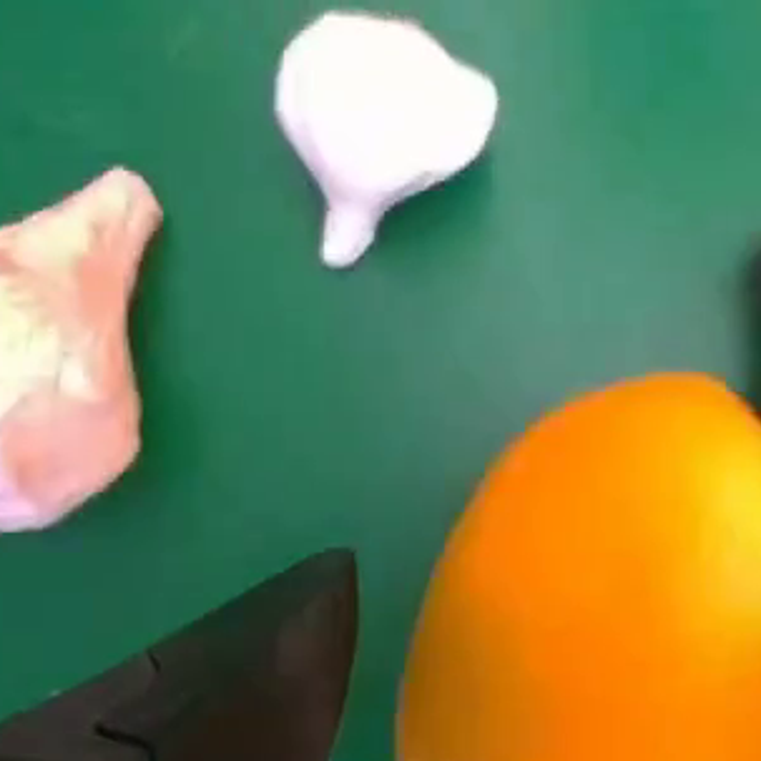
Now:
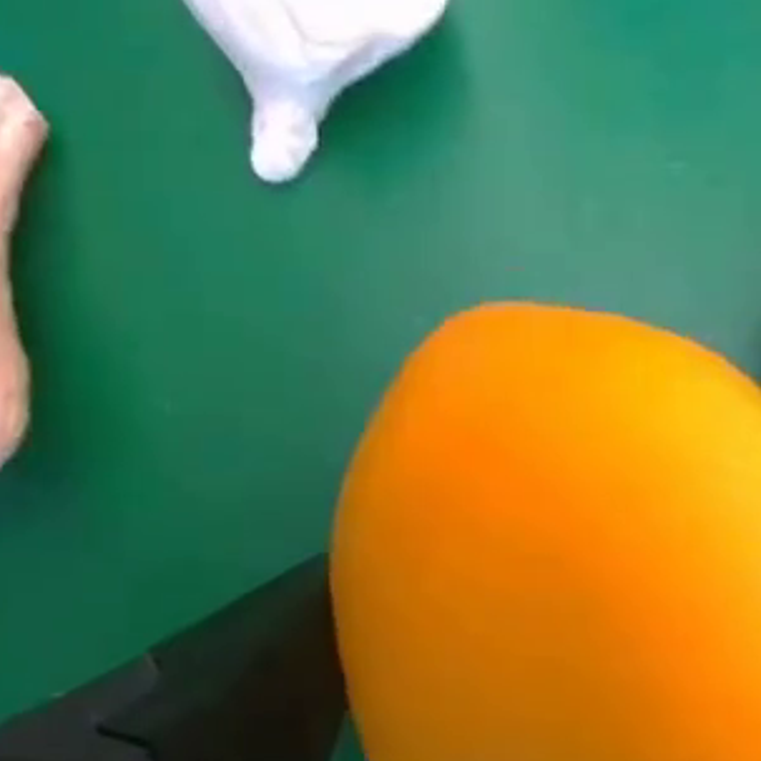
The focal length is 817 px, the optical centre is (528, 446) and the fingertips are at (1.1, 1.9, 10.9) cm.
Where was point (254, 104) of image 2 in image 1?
[328, 207]
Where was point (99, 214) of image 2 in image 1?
[197, 285]
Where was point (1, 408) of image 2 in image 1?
[123, 434]
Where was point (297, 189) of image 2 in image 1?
[354, 274]
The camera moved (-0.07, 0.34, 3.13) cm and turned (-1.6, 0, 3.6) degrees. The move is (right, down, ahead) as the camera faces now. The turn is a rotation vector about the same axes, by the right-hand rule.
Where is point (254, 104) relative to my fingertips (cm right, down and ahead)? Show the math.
Same point in image 1: (328, 207)
Lens distortion: small
Corrected for the turn = (328, 207) rotated by (1.6, 0, -3.6) degrees = (311, 195)
Parallax in y = 195 - 104 = 91 px
Pixels from centre = 195 - 446 = -251 px
Depth = (focal length * move down - pixels from centre * move ahead) / parallax = (817 * 0.34 - (-251) * 3.13) / 91 = (277.78 - (-785.63)) / 91 = 1063.41 / 91 = 11.7 cm
Right of the camera = (x - centre x) * depth / focal length = (254 - 528) * 11.7 / 817 = -3.9 cm
Down from the camera = (y - centre y) * depth / focal length = (104 - 446) * 11.7 / 817 = -4.9 cm
From the fingertips = (right, down, depth) - fingertips = (-3.9, -4.9, 11.7) - (1.1, 1.9, 10.9) = (-5.0, -6.8, 0.8) cm
Is that point where the fingertips would close? no
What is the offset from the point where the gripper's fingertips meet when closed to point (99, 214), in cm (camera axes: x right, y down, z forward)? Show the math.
Same point in image 1: (197, 285)
Lens distortion: small
Corrected for the turn = (197, 285) rotated by (1.6, 0, -3.6) degrees = (185, 282)
Parallax in x = 185 - 99 = 86 px
Pixels from centre = 185 - 528 = -343 px
Depth = (focal length * move right - pixels from centre * move ahead) / parallax = (817 * (-0.07) - (-343) * 3.13) / 86 = (-57.19 - (-1073.59)) / 86 = 1016.4 / 86 = 11.8 cm
Right of the camera = (x - centre x) * depth / focal length = (99 - 528) * 11.8 / 817 = -6.2 cm
Down from the camera = (y - centre y) * depth / focal length = (214 - 446) * 11.8 / 817 = -3.4 cm
From the fingertips = (right, down, depth) - fingertips = (-6.2, -3.4, 11.8) - (1.1, 1.9, 10.9) = (-7.3, -5.3, 0.9) cm
Is that point where the fingertips would close? no
